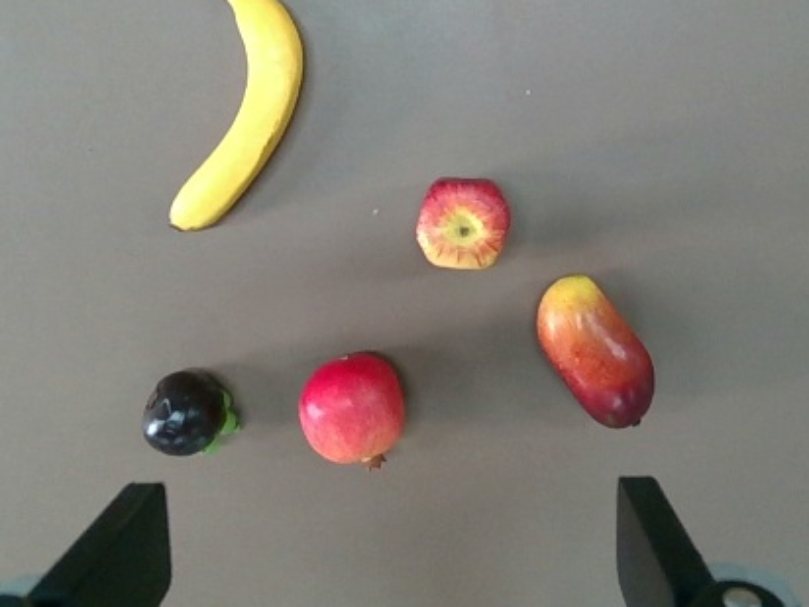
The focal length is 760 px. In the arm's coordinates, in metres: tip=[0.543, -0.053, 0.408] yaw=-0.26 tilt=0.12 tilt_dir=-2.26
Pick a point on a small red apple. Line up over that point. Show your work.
Small red apple: at (462, 222)
Spot straight below the gripper: (456, 197)
Gap right in the image ~ 0.004 m
Gap up in the image ~ -0.018 m
Image right, in the arm's axes = (cos(yaw), sin(yaw)) = (cos(-0.26), sin(-0.26)) = (0.966, -0.257)
Image up, in the arm's axes = (-sin(yaw), cos(yaw)) = (0.257, 0.966)
Move = gap right * image right + gap up * image up = 0.004 * (0.966, -0.257) + (-0.018) * (0.257, 0.966) = (-0.001, -0.018) m
Target = tip + move = (0.543, -0.053) + (-0.001, -0.018) = (0.542, -0.071) m
Length of the move = sqrt((-0.001)**2 + (-0.018)**2) = 0.018 m
Lined up to begin with (within 0.02 m)? 0.018 < 0.02, so yes
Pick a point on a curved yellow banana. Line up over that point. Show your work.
Curved yellow banana: at (248, 105)
Spot straight below the gripper: (456, 197)
Gap right in the image ~ -0.145 m
Gap up in the image ~ 0.063 m
Image right, in the arm's axes = (cos(yaw), sin(yaw)) = (cos(-0.26), sin(-0.26)) = (0.966, -0.257)
Image up, in the arm's axes = (-sin(yaw), cos(yaw)) = (0.257, 0.966)
Move = gap right * image right + gap up * image up = -0.145 * (0.966, -0.257) + 0.063 * (0.257, 0.966) = (-0.124, 0.098) m
Target = tip + move = (0.543, -0.053) + (-0.124, 0.098) = (0.419, 0.045) m
Length of the move = sqrt((-0.124)**2 + 0.098**2) = 0.158 m
Lined up to begin with (within 0.02 m)? 0.158 >= 0.02, so no
